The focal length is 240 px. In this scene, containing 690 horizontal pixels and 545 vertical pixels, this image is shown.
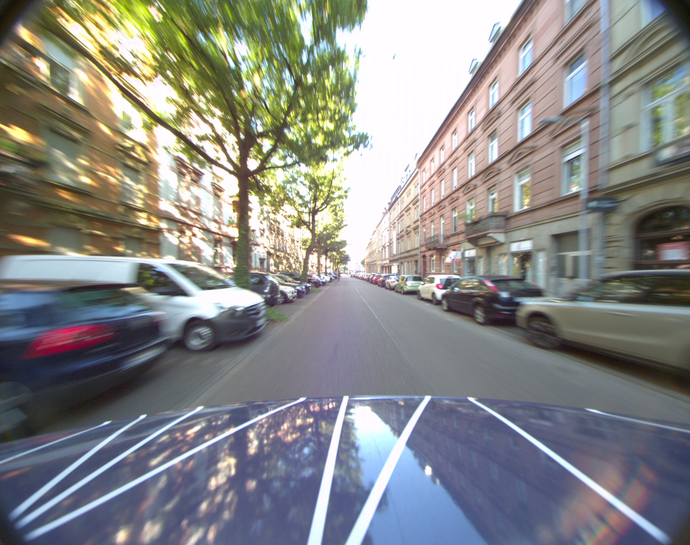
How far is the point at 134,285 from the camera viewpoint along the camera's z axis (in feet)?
15.9

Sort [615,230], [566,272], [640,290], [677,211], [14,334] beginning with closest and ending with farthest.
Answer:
1. [14,334]
2. [640,290]
3. [677,211]
4. [615,230]
5. [566,272]

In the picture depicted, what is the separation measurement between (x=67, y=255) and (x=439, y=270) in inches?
997

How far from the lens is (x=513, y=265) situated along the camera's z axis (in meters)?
13.9

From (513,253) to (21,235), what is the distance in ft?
68.0

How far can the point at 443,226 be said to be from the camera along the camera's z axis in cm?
2437

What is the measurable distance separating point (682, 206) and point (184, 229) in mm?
21585

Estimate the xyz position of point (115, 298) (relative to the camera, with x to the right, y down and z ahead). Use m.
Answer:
(-2.97, 0.29, 3.12)

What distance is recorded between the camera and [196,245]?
17.0 m

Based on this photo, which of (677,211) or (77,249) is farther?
(77,249)

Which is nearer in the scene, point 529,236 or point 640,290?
point 640,290

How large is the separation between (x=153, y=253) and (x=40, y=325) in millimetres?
13347

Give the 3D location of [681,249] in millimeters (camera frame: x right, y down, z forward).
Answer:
(9901, -771, 7167)

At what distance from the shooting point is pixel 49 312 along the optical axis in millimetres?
2408

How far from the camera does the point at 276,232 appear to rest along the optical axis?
36.0 metres

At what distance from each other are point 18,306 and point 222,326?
8.26 feet

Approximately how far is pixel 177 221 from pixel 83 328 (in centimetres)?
1459

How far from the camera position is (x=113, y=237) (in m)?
10.8

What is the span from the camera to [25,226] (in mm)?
7884

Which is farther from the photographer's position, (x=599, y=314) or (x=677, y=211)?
(x=677, y=211)

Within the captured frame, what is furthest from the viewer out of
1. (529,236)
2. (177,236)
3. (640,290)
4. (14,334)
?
(177,236)

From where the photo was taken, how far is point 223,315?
4.69 m

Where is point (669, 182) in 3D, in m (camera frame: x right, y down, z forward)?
(9.39, -2.70, 7.04)
